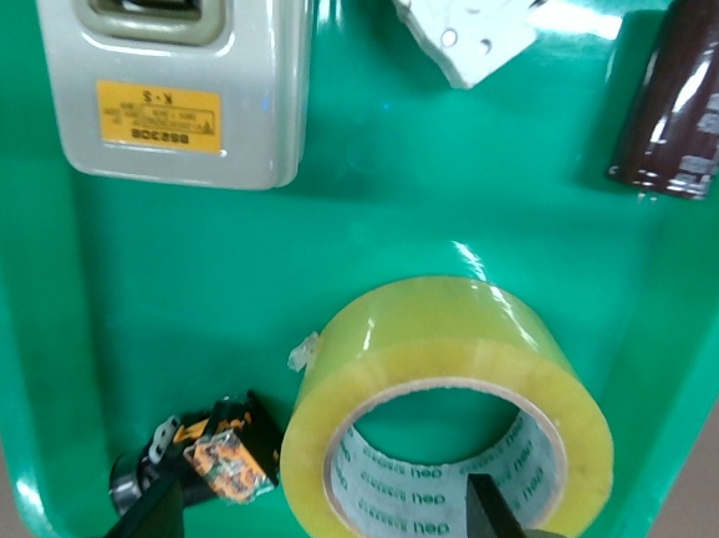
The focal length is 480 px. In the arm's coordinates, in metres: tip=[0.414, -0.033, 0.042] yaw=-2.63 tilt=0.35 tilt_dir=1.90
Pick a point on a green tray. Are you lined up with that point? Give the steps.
Green tray: pixel (131, 301)
Where the gripper would land: (327, 483)
Gap right in the picture ≈ -0.082 m
Gap up in the picture ≈ 0.047 m
Picture right, in the arm's axes = (cos(yaw), sin(yaw)) = (cos(-2.63), sin(-2.63)) = (-0.872, -0.490)
Picture up, in the arm's axes = (-sin(yaw), cos(yaw)) = (0.490, -0.872)
Move = gap right × picture right + gap up × picture up = -0.082 × (-0.872, -0.490) + 0.047 × (0.490, -0.872) = (0.095, -0.001) m
Target = tip + move = (0.414, -0.033) + (0.095, -0.001) = (0.509, -0.034) m
Distance to move = √(0.095² + (-0.001)²) = 0.095 m
Lined up (within 0.02 m)? 0.095 ≥ 0.02, so no
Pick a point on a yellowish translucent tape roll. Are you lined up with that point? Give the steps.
Yellowish translucent tape roll: pixel (385, 515)
Where the gripper would land: (327, 483)
Gap right in the picture ≈ 0.020 m
Gap up in the picture ≈ -0.031 m
Picture right, in the arm's axes = (cos(yaw), sin(yaw)) = (cos(-2.63), sin(-2.63)) = (-0.872, -0.490)
Picture up, in the arm's axes = (-sin(yaw), cos(yaw)) = (0.490, -0.872)
Move = gap right × picture right + gap up × picture up = 0.020 × (-0.872, -0.490) + (-0.031) × (0.490, -0.872) = (-0.033, 0.017) m
Target = tip + move = (0.414, -0.033) + (-0.033, 0.017) = (0.381, -0.016) m
Distance to move = √((-0.033)² + 0.017²) = 0.037 m
Lined up (within 0.02 m)? 0.037 ≥ 0.02, so no
